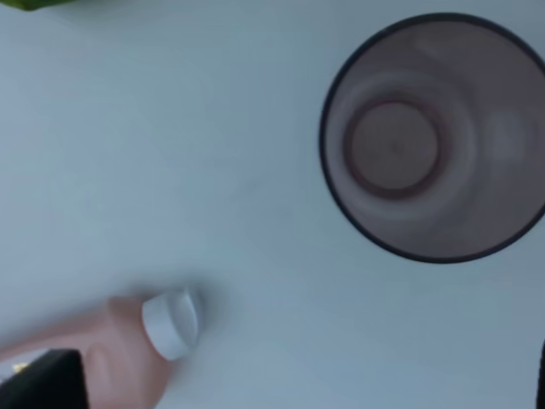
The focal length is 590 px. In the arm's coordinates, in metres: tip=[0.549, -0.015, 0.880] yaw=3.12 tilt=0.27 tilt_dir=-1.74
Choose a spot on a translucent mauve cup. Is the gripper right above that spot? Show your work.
Translucent mauve cup: pixel (444, 137)
Spot straight below the gripper: (287, 250)
Gap right in the image: about 0.070 m
Gap up in the image: about 0.051 m
Image right, in the arm's axes = (cos(yaw), sin(yaw)) = (cos(3.12), sin(3.12)) = (-1.000, 0.022)
Image up, in the arm's axes = (-sin(yaw), cos(yaw)) = (-0.022, -1.000)
Move = gap right * image right + gap up * image up = 0.070 * (-1.000, 0.022) + 0.051 * (-0.022, -1.000) = (-0.071, -0.049) m
New position = tip + move = (0.549, -0.015) + (-0.071, -0.049) = (0.478, -0.064) m
Length of the move = sqrt((-0.071)^2 + (-0.049)^2) = 0.086 m
Lined up (within 0.02 m)? 0.086 >= 0.02, so no
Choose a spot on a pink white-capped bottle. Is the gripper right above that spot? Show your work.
Pink white-capped bottle: pixel (108, 353)
Spot straight below the gripper: (287, 250)
Gap right in the image: about -0.075 m
Gap up in the image: about -0.037 m
Image right, in the arm's axes = (cos(yaw), sin(yaw)) = (cos(3.12), sin(3.12)) = (-1.000, 0.022)
Image up, in the arm's axes = (-sin(yaw), cos(yaw)) = (-0.022, -1.000)
Move = gap right * image right + gap up * image up = -0.075 * (-1.000, 0.022) + (-0.037) * (-0.022, -1.000) = (0.076, 0.035) m
New position = tip + move = (0.549, -0.015) + (0.076, 0.035) = (0.625, 0.020) m
Length of the move = sqrt(0.076^2 + 0.035^2) = 0.084 m
Lined up (within 0.02 m)? 0.084 >= 0.02, so no
